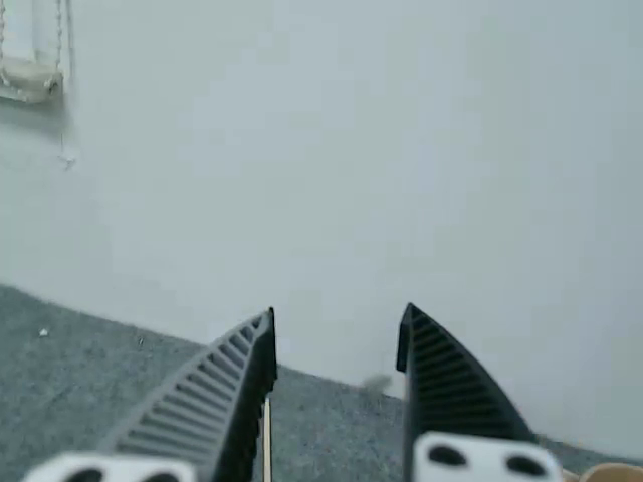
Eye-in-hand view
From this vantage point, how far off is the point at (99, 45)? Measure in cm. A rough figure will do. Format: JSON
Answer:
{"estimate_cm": 42}
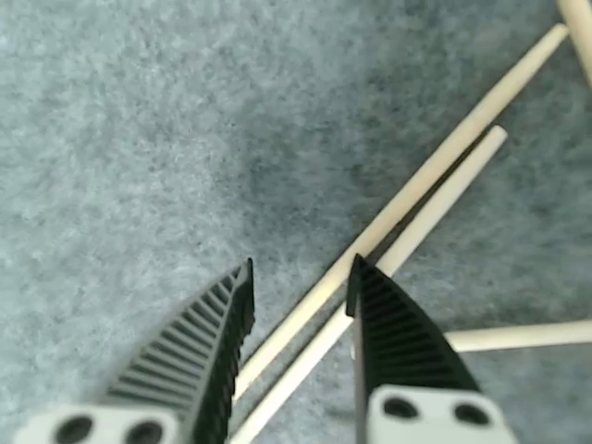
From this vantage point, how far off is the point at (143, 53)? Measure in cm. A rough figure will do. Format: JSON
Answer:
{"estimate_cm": 14}
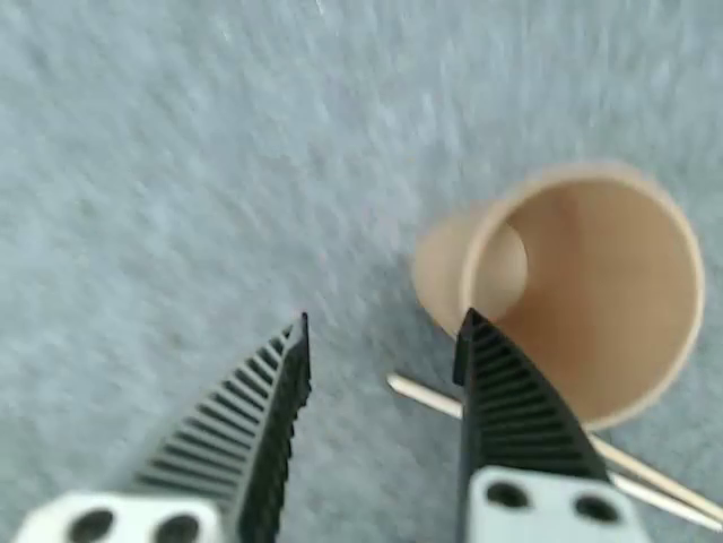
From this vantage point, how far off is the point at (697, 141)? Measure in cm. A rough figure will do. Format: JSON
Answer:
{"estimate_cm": 22}
